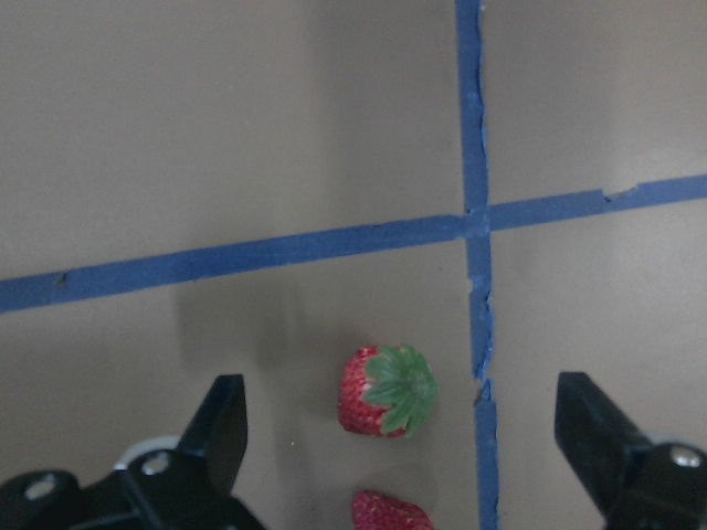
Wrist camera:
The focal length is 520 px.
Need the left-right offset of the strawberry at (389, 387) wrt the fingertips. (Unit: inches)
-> 0.1 in to the left
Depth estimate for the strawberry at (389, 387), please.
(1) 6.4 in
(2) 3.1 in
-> (1) 6.4 in
